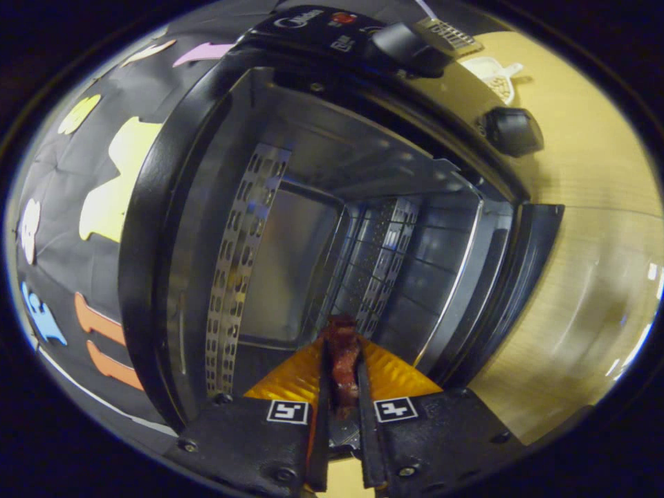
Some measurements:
The spot at (309, 317) is at a depth of 27.2 centimetres.
Along the camera's viewing axis, the toaster oven at pixel (333, 208) is 27.2 centimetres out.
The Euclidean distance from the spot at (371, 297) to the toaster oven at pixel (333, 208) measures 14.1 centimetres.
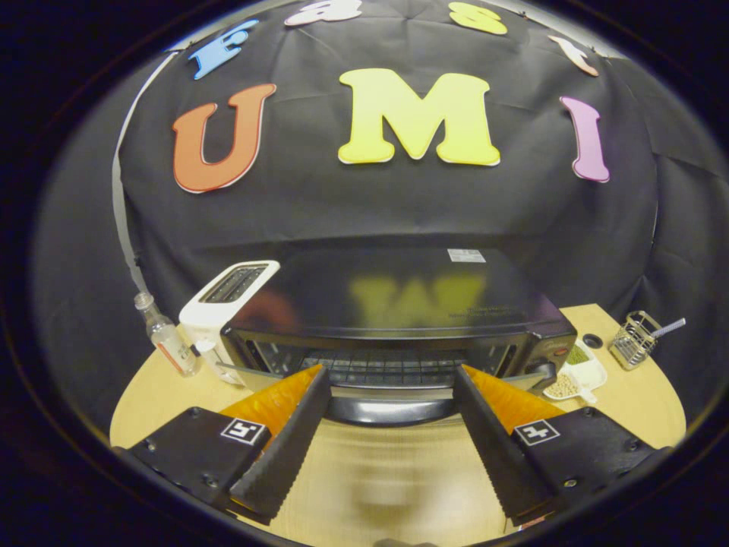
The toaster oven at pixel (396, 320) is at a depth of 19.5 centimetres.
Along the camera's viewing axis, the white toaster at pixel (225, 304) is 30.0 centimetres out.
The Euclidean distance from the white toaster at pixel (225, 304) to the toaster oven at pixel (396, 320) measures 24.7 centimetres.
